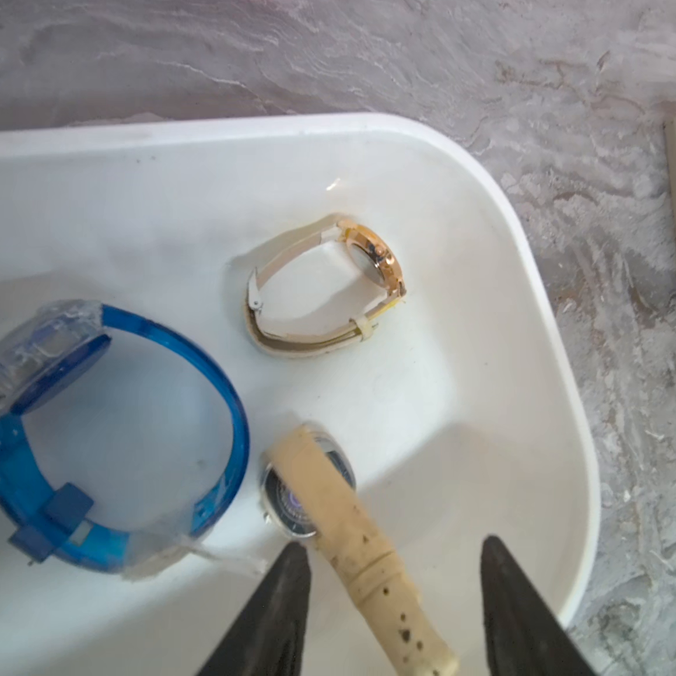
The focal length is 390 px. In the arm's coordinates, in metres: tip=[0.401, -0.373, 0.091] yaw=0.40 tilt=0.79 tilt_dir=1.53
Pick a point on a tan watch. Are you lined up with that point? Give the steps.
Tan watch: at (329, 503)
Going straight down, the gripper lands at: (361, 531)
Gap right in the image ≈ -0.007 m
Gap up in the image ≈ 0.006 m
Image right, in the arm's axes = (cos(yaw), sin(yaw)) = (cos(0.40), sin(0.40)) = (0.921, 0.389)
Image up, in the arm's axes = (-sin(yaw), cos(yaw)) = (-0.389, 0.921)
Move = gap right * image right + gap up * image up = -0.007 * (0.921, 0.389) + 0.006 * (-0.389, 0.921) = (-0.009, 0.003) m
Target = tip + move = (0.401, -0.373) + (-0.009, 0.003) = (0.392, -0.370) m
Length of the move = sqrt((-0.009)^2 + 0.003^2) = 0.009 m
Lined up (within 0.02 m)? 0.009 < 0.02, so yes
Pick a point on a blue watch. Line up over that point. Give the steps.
Blue watch: at (25, 364)
Going straight down, the gripper lands at: (361, 531)
Gap right in the image ≈ -0.090 m
Gap up in the image ≈ 0.044 m
Image right, in the arm's axes = (cos(yaw), sin(yaw)) = (cos(0.40), sin(0.40)) = (0.921, 0.389)
Image up, in the arm's axes = (-sin(yaw), cos(yaw)) = (-0.389, 0.921)
Move = gap right * image right + gap up * image up = -0.090 * (0.921, 0.389) + 0.044 * (-0.389, 0.921) = (-0.100, 0.006) m
Target = tip + move = (0.401, -0.373) + (-0.100, 0.006) = (0.301, -0.367) m
Length of the move = sqrt((-0.100)^2 + 0.006^2) = 0.100 m
Lined up already (within 0.02 m)? 0.100 >= 0.02, so no
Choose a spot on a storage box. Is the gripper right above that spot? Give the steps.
Storage box: at (482, 369)
Going straight down, the gripper lands at: (361, 531)
Gap right in the image ≈ 0.055 m
Gap up in the image ≈ 0.051 m
Image right, in the arm's axes = (cos(yaw), sin(yaw)) = (cos(0.40), sin(0.40)) = (0.921, 0.389)
Image up, in the arm's axes = (-sin(yaw), cos(yaw)) = (-0.389, 0.921)
Move = gap right * image right + gap up * image up = 0.055 * (0.921, 0.389) + 0.051 * (-0.389, 0.921) = (0.031, 0.068) m
Target = tip + move = (0.401, -0.373) + (0.031, 0.068) = (0.432, -0.305) m
Length of the move = sqrt(0.031^2 + 0.068^2) = 0.075 m
Lined up (within 0.02 m)? 0.075 >= 0.02, so no
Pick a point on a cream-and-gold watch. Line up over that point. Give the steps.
Cream-and-gold watch: at (377, 266)
Going straight down, the gripper lands at: (361, 531)
Gap right in the image ≈ 0.011 m
Gap up in the image ≈ 0.089 m
Image right, in the arm's axes = (cos(yaw), sin(yaw)) = (cos(0.40), sin(0.40)) = (0.921, 0.389)
Image up, in the arm's axes = (-sin(yaw), cos(yaw)) = (-0.389, 0.921)
Move = gap right * image right + gap up * image up = 0.011 * (0.921, 0.389) + 0.089 * (-0.389, 0.921) = (-0.024, 0.086) m
Target = tip + move = (0.401, -0.373) + (-0.024, 0.086) = (0.377, -0.287) m
Length of the move = sqrt((-0.024)^2 + 0.086^2) = 0.089 m
Lined up already (within 0.02 m)? 0.089 >= 0.02, so no
